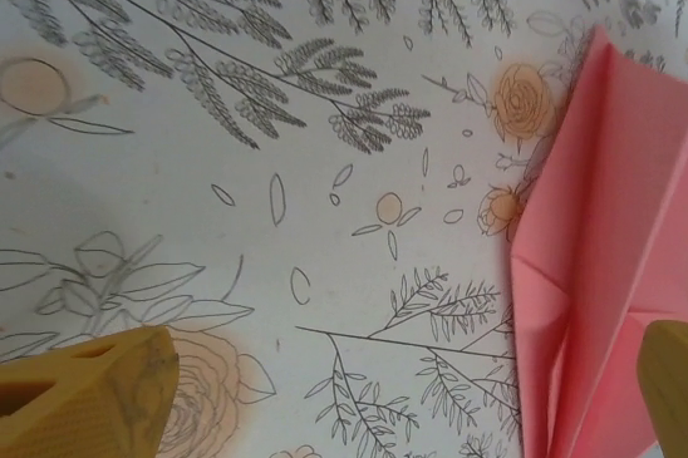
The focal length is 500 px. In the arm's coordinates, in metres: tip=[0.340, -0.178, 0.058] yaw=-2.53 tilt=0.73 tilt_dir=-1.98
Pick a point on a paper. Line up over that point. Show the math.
Paper: pixel (654, 207)
Going straight down, the gripper lands at: (298, 285)
Error right in the image ≈ 0.100 m
Error up in the image ≈ 0.015 m
Image right, in the arm's axes = (cos(yaw), sin(yaw)) = (cos(-2.53), sin(-2.53)) = (-0.819, -0.574)
Image up, in the arm's axes = (-sin(yaw), cos(yaw)) = (0.574, -0.819)
Move = error right × image right + error up × image up = 0.100 × (-0.819, -0.574) + 0.015 × (0.574, -0.819) = (-0.073, -0.070) m
Goal = tip + move = (0.340, -0.178) + (-0.073, -0.070) = (0.267, -0.248) m
Distance to move = √((-0.073)² + (-0.070)²) = 0.101 m
Lined up already (within 0.02 m)? 0.101 ≥ 0.02, so no
